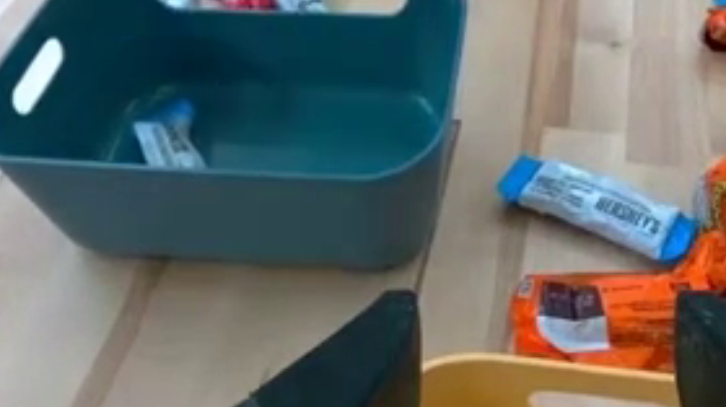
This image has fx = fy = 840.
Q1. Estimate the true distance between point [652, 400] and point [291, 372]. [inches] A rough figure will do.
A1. About 8 inches, straight-line.

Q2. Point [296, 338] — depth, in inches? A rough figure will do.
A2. Approximately 15 inches.

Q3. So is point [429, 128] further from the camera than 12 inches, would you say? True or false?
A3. True

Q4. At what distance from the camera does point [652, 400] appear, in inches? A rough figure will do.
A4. Roughly 10 inches from the viewpoint.

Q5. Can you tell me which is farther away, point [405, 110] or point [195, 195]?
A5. It's point [405, 110].

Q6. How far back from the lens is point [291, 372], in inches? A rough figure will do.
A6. The depth is 3 inches.

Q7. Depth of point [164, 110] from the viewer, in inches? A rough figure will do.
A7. About 18 inches from the camera.

